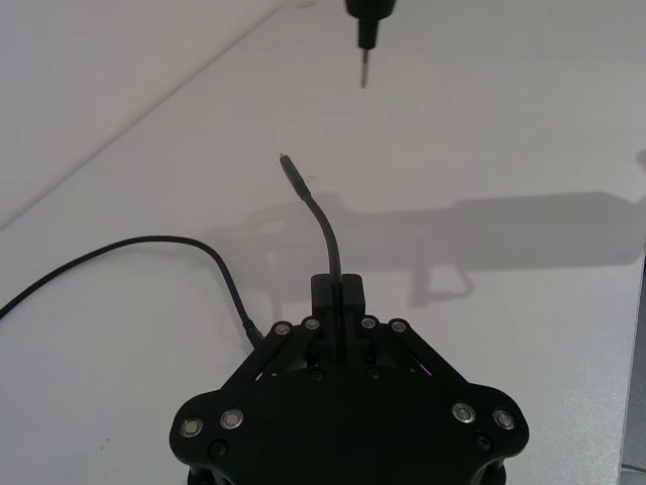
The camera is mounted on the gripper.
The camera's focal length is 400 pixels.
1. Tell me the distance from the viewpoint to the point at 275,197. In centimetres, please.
32.6 centimeters
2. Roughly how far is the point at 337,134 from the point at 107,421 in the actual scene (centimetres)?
28.6 centimeters
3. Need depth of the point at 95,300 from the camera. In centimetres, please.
28.1 centimeters
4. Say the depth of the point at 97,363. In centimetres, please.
24.7 centimeters
